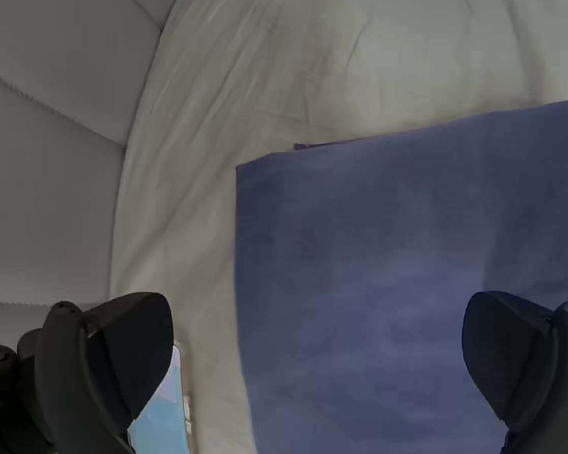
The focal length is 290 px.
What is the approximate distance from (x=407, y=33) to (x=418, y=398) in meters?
0.240

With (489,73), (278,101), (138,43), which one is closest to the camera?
(489,73)

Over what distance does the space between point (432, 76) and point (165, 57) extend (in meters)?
0.279

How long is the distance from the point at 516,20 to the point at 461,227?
0.561 ft

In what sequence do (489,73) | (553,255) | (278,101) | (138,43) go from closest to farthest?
(553,255)
(489,73)
(278,101)
(138,43)

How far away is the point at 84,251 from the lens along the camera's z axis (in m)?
0.233

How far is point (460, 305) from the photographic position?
131mm

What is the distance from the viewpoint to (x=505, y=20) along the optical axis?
130 millimetres

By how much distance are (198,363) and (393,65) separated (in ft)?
0.835

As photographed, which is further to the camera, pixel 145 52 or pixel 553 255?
pixel 145 52

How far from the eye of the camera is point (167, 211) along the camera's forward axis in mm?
229

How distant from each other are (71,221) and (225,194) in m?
0.153

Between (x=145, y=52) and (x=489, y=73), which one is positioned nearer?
(x=489, y=73)

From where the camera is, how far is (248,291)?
0.601ft

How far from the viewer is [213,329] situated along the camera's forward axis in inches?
7.67

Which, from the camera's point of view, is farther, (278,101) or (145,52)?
(145,52)

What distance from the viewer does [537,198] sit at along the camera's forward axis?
0.115 metres

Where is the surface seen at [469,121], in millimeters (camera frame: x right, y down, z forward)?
(108, -57, 135)

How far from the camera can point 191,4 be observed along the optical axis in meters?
0.275

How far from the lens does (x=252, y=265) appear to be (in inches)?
7.21

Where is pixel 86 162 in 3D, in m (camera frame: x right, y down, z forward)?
(-0.192, -0.051, 0.233)

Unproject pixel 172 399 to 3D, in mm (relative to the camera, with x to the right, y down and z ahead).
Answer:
(-89, 139, 196)

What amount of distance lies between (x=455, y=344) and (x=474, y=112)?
0.139 m
